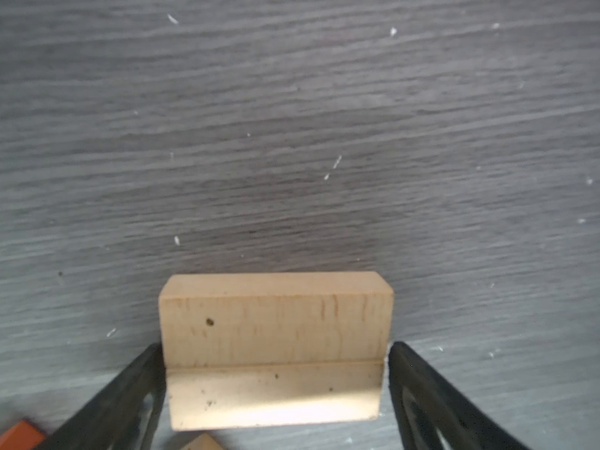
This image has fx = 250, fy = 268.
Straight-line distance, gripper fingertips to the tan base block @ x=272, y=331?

About 2.0 centimetres

